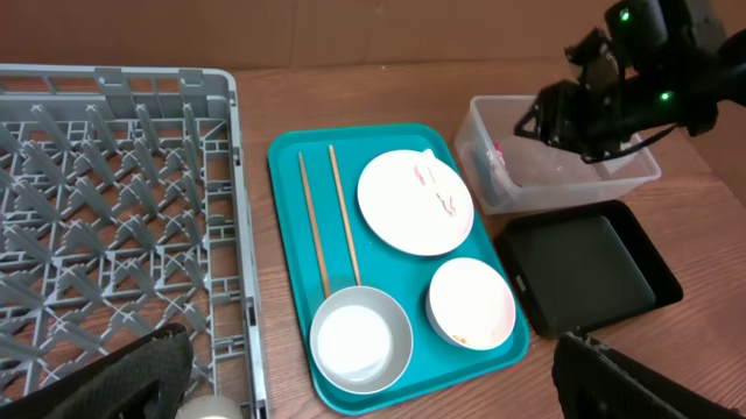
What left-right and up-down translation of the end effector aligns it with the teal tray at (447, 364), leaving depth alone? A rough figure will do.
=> Lining up the fingers on the teal tray means moving them 0.09 metres to the right and 0.32 metres down.
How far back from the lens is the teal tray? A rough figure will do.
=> In this image, the depth of the teal tray is roughly 0.49 metres.
